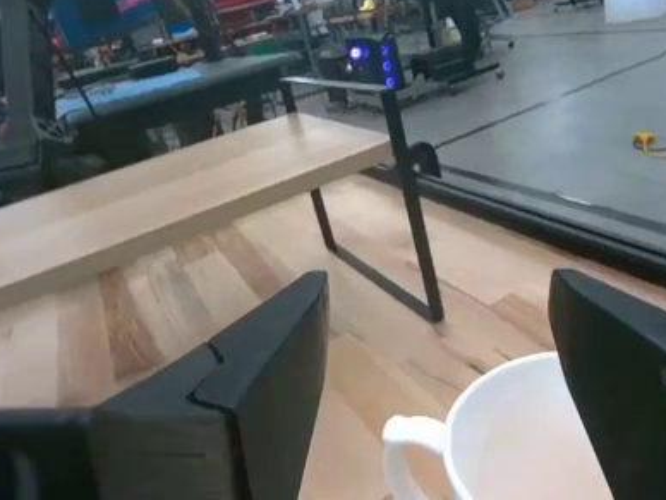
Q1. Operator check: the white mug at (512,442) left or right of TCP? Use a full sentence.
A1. Measured against the claw, the white mug at (512,442) lies right.

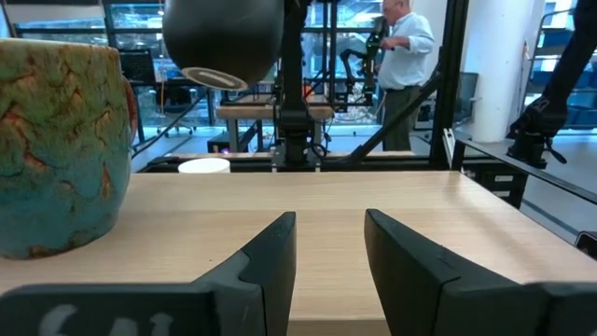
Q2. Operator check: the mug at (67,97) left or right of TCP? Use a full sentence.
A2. Measured against the claw, the mug at (67,97) lies left.

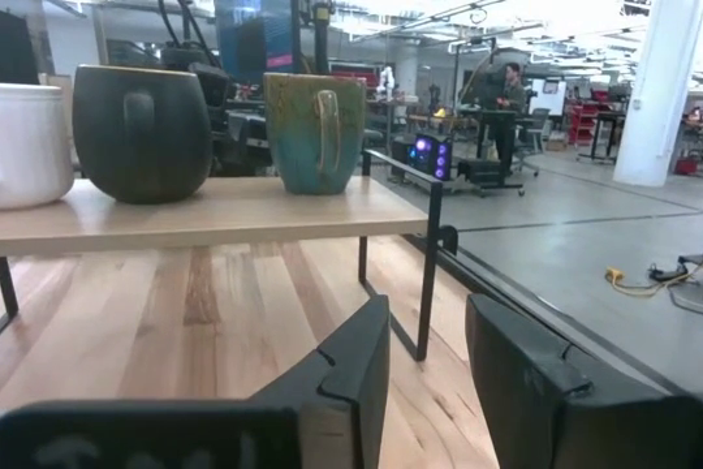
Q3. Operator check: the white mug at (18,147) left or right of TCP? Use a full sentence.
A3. Measured against the claw, the white mug at (18,147) lies left.

